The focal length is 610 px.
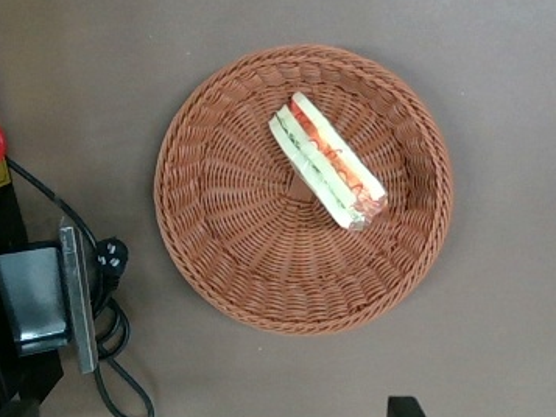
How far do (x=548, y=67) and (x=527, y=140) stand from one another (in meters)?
0.078

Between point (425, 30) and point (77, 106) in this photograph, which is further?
point (77, 106)

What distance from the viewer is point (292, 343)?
0.692 meters

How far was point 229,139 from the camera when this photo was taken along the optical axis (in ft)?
2.038

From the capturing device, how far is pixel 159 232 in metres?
0.668

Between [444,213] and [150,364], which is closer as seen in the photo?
[444,213]

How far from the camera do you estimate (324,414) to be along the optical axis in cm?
71.2

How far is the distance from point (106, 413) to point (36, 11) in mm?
457

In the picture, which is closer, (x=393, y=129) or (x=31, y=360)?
(x=393, y=129)

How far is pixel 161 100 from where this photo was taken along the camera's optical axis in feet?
2.068

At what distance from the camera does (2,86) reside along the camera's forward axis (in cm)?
63.6

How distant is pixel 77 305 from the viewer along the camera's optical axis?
1.983 ft

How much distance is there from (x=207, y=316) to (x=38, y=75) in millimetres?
318

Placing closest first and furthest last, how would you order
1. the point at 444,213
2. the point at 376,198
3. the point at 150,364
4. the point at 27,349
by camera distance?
the point at 376,198
the point at 444,213
the point at 27,349
the point at 150,364

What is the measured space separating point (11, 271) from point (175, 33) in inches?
11.45

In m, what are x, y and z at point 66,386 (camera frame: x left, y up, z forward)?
(0.245, -0.206, 0.723)

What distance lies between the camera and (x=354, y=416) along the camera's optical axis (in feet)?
2.331

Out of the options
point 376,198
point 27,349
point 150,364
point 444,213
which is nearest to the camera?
point 376,198

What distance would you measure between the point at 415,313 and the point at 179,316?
0.263 m

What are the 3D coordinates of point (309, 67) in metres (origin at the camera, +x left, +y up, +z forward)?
(-0.030, 0.136, 0.575)

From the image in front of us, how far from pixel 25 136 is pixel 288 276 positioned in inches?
12.54

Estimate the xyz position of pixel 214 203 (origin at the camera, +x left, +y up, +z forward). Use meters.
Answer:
(0.067, 0.007, 0.640)

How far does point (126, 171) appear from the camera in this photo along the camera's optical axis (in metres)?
0.652
